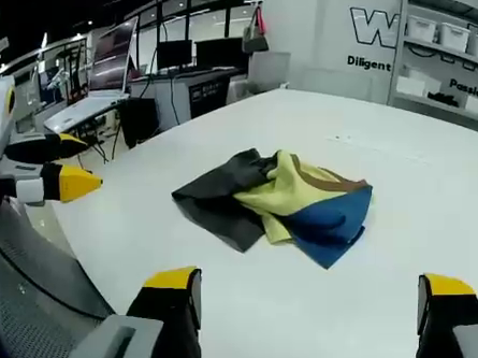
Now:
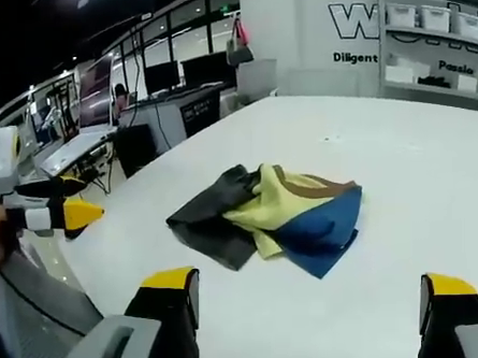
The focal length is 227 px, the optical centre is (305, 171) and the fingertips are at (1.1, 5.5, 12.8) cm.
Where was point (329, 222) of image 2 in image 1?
[340, 215]
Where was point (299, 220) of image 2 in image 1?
[310, 210]
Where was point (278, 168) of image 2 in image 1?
[295, 157]
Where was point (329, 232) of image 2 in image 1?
[339, 225]
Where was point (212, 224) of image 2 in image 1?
[220, 202]
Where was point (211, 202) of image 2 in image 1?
[221, 181]
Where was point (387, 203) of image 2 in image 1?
[393, 207]
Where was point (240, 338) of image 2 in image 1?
[242, 322]
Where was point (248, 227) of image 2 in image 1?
[259, 210]
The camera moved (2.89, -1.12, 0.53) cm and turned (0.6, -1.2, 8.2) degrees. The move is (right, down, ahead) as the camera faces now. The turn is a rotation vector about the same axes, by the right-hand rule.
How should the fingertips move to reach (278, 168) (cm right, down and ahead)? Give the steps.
In image 1: (295, 157)
Lens distortion: small
Corrected for the turn = (295, 157) rotated by (-0.6, 1.2, -8.2) degrees = (298, 161)
Disparity in x = 298 - 278 = 20 px
Pixels from centre = 298 - 305 = -7 px
Depth = (focal length × move right - pixels from centre × move ahead) / disparity = (227 × 2.89 - (-7) × 0.53) / 20 = (656.03 - (-3.71)) / 20 = 659.74 / 20 = 33.0 cm
Right of the camera = (x - centre x) × depth / focal length = (278 - 305) × 33.0 / 227 = -3.9 cm
Down from the camera = (y - centre y) × depth / focal length = (168 - 171) × 33.0 / 227 = -0.4 cm
From the fingertips = (right, down, depth) - fingertips = (-3.9, -0.4, 33.0) - (1.1, 5.5, 12.8) = (-5.0, -5.9, 20.2) cm
Would closing now pinch that exact spot? no
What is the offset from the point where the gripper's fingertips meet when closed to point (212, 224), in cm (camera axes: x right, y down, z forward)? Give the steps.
In image 1: (220, 202)
Lens distortion: too large to triangulate
Depth ≈ 30.4 cm
Right of the camera ≈ -13.5 cm
Down from the camera ≈ 7.6 cm
From the fingertips = (right, down, depth) - fingertips = (-13.5, 7.6, 30.4) - (1.1, 5.5, 12.8) = (-14.6, 2.1, 17.6) cm
Would closing now pinch that exact spot? no
